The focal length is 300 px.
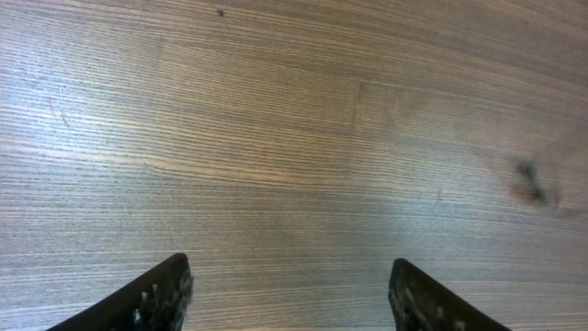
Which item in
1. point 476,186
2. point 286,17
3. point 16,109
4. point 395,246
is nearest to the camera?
point 16,109

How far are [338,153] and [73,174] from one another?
0.663ft

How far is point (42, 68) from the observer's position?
0.20 metres

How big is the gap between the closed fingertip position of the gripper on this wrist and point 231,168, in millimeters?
153

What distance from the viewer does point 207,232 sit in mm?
233

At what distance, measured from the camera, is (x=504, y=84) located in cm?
31.5

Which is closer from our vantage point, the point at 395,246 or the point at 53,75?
the point at 53,75

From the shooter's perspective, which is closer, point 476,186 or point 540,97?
point 476,186

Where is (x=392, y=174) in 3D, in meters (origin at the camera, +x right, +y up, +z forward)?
(0.092, -0.007, 0.279)

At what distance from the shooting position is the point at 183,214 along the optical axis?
0.23m

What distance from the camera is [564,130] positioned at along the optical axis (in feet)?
1.12

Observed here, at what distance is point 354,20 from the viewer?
0.26m

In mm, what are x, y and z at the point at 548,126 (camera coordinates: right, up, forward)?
(290, 46, 336)

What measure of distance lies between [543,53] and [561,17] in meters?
0.05

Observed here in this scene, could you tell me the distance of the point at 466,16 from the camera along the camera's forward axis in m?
0.30

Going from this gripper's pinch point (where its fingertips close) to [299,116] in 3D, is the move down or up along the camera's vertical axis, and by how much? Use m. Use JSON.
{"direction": "up", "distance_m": 0.076}

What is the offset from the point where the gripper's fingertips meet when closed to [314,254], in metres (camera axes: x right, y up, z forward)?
(0.019, -0.043, 0.164)

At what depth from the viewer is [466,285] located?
0.31 metres

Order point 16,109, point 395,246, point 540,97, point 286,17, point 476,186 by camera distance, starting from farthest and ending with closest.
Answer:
point 540,97, point 476,186, point 395,246, point 286,17, point 16,109

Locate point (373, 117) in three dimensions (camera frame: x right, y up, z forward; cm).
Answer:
(7.2, 4.5, 27.1)

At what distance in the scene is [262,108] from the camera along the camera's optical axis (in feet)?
0.79

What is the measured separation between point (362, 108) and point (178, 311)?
22.5 centimetres

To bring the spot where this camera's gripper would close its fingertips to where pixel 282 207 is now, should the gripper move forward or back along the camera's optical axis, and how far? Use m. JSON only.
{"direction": "forward", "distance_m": 0.154}

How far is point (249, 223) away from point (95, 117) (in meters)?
0.14

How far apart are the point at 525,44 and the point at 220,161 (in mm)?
349

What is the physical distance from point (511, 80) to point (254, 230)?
31.2 cm

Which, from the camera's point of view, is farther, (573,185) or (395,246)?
(573,185)
